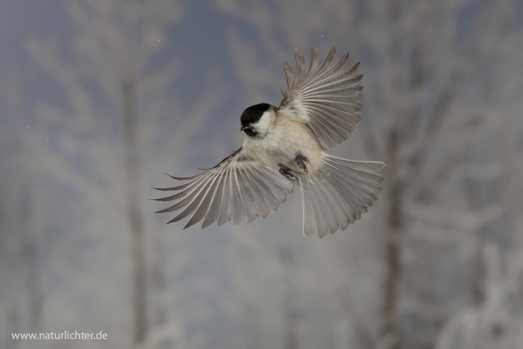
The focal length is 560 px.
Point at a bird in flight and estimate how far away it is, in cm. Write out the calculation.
Location: (291, 156)
Edge pixels: (184, 228), (361, 98)
Size in the image = √((361 − 184)² + (228 − 98)²) = 220 px
Physical size ≈ 15.0 cm
Depth = focal length × physical size / size in the image = 560 × 15.0 / 220 = 38.2 cm
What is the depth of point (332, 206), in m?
0.39
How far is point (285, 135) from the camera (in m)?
0.36
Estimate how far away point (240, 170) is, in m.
0.40
